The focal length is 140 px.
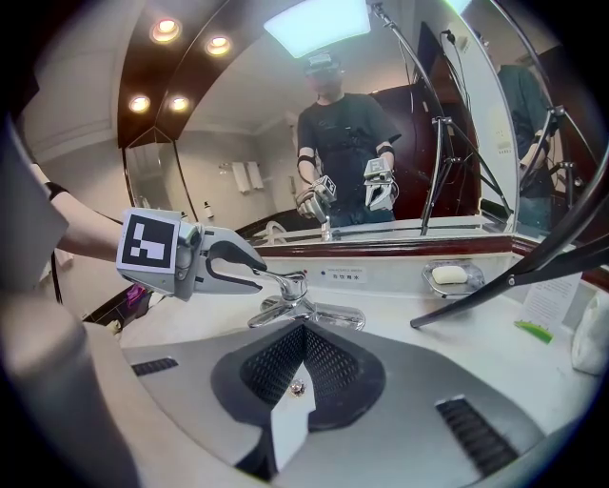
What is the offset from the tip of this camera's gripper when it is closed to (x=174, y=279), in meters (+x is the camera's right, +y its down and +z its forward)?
(-0.154, -0.013, 0.032)

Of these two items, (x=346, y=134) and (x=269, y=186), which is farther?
(x=269, y=186)

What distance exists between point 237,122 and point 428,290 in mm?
2244

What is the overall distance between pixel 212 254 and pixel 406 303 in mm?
371

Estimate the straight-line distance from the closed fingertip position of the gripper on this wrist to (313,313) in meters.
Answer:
0.21

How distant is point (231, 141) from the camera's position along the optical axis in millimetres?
1411

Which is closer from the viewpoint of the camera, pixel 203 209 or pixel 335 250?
pixel 335 250

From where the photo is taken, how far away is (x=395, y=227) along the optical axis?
634 millimetres

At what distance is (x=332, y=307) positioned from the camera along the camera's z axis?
0.31m

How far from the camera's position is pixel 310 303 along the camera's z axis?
29.1 centimetres

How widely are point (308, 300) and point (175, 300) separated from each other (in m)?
0.66

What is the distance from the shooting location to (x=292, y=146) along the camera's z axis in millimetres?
1570

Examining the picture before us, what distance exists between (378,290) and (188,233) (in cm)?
35.7

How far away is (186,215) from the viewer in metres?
1.09

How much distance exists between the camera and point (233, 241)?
0.21m

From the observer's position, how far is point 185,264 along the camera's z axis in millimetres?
146

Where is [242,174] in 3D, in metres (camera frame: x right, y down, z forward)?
(-0.751, -0.846, 1.510)

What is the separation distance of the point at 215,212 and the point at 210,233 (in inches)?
56.00

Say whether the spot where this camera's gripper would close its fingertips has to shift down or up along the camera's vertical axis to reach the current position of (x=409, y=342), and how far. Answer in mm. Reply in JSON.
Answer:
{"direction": "down", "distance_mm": 105}

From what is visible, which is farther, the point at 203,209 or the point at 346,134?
the point at 203,209

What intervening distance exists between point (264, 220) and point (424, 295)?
1.85m

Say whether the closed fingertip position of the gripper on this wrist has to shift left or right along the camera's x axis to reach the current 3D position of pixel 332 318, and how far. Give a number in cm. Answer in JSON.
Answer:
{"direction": "right", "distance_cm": 6.1}

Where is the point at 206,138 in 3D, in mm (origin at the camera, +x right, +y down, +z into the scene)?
(-1086, -1175, 1156)

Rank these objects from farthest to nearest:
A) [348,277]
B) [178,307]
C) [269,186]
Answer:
[269,186] → [178,307] → [348,277]

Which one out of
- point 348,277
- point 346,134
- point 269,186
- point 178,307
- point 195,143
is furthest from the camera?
point 269,186

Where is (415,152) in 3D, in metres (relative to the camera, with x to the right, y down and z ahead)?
(0.715, -0.621, 0.707)

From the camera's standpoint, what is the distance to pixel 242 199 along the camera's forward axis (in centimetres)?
157.4
